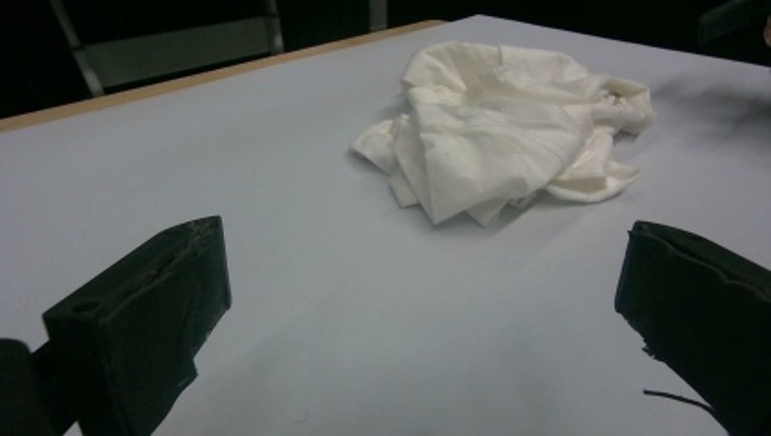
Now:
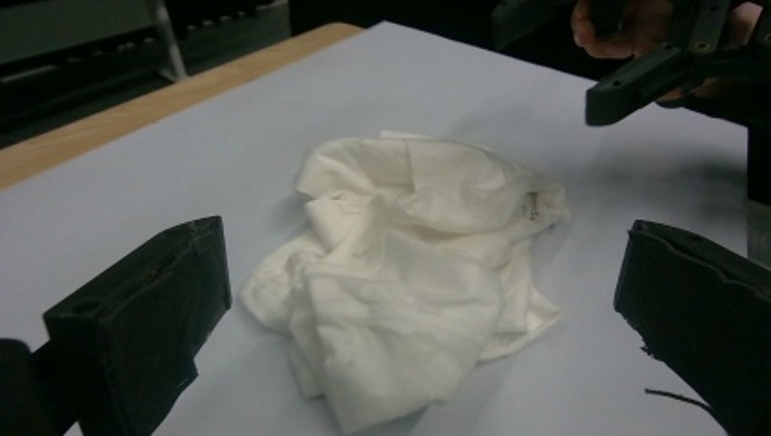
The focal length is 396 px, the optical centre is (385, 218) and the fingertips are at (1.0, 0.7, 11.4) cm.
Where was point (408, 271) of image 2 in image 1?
[499, 109]
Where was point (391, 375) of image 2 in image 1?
[481, 165]
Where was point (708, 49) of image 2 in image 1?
out of view
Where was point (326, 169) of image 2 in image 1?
[428, 65]
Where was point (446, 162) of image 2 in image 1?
[535, 65]
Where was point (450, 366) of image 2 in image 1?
[533, 165]
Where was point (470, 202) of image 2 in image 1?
[556, 85]
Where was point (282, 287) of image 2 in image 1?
[387, 138]
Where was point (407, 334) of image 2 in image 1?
[497, 134]
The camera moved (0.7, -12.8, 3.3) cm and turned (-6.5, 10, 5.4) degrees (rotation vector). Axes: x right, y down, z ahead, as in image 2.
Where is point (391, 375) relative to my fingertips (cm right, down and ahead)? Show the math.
Match in image 1: (481, 165)
Lens distortion: small
Without the rotation = (481, 165) rotated by (6.5, -10, -5.4) degrees = (404, 115)
Parallax in y = 115 − 375 = -260 px
Pixels from centre = 115 − 218 = -103 px
Depth = (focal length × move down − pixels from centre × move ahead) ÷ parallax = (396 × (-12.8) − (-103) × 3.3) ÷ (-260) = (-5068.8 − (-339.9)) ÷ (-260) = -4728.9 ÷ (-260) = 18.2 cm
Right of the camera = (x − centre x) × depth ÷ focal length = (391 − 385) × 18.2 ÷ 396 = 0.3 cm
Down from the camera = (y − centre y) × depth ÷ focal length = (375 − 218) × 18.2 ÷ 396 = 7.2 cm
From the fingertips = (right, down, depth) − fingertips = (0.3, 7.2, 18.2) − (1.0, 0.7, 11.4) = (-0.7, 6.5, 6.8) cm
If I closed now, would that point be between the fingertips? no
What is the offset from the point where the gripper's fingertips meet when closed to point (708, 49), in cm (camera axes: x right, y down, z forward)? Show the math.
Match in image 1: out of view, so can't triangulate
Estimated depth ≈ 17.4 cm
Right of the camera = (x − centre x) × depth ÷ focal length = (708 − 385) × 17.4 ÷ 396 = 14.2 cm
Down from the camera = (y − centre y) × depth ÷ focal length = (49 − 218) × 17.4 ÷ 396 = -7.4 cm
From the fingertips = (right, down, depth) − fingertips = (14.2, -7.4, 17.4) − (1.0, 0.7, 11.4) = (13.2, -8.1, 6.0) cm
If I closed now, would that point be between the fingertips? no
